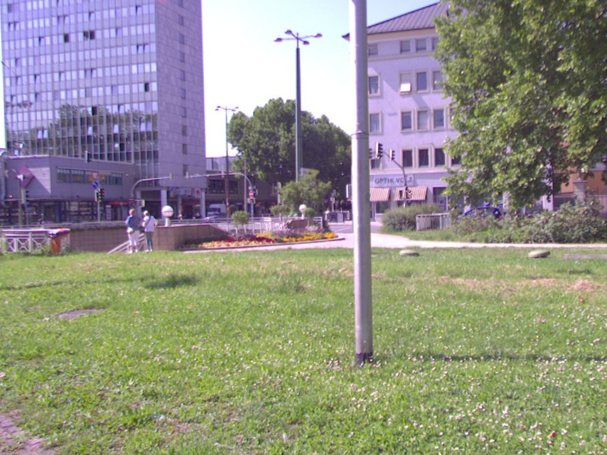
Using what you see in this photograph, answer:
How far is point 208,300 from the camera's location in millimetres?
8192

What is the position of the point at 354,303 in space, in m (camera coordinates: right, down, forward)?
(0.62, 0.88, 7.50)

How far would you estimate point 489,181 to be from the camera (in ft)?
89.2

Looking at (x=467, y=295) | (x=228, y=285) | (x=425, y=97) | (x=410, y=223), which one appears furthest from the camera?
(x=425, y=97)

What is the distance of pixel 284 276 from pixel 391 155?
53.1 metres

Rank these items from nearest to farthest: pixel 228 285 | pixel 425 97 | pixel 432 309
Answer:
pixel 432 309, pixel 228 285, pixel 425 97

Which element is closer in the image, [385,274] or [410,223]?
[385,274]

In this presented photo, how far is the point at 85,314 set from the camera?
28.1 ft

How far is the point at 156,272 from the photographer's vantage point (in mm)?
11396

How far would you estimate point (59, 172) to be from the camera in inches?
3225

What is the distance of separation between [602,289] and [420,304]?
8.11 ft

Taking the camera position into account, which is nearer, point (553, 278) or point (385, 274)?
point (553, 278)

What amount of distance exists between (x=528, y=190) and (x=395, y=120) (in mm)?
36618

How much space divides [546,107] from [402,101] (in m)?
38.2

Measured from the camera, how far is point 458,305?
6.87 m

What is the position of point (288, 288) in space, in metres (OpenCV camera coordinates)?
(-0.18, 0.79, 8.48)

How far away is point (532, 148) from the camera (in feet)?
83.6

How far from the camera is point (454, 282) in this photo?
27.4 feet

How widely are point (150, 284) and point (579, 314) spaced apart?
6.46m

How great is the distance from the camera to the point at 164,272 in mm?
11477

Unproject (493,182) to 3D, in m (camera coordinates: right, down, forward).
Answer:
(8.29, -1.89, 26.47)

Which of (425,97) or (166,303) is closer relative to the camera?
(166,303)

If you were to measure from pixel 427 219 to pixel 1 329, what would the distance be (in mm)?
31656
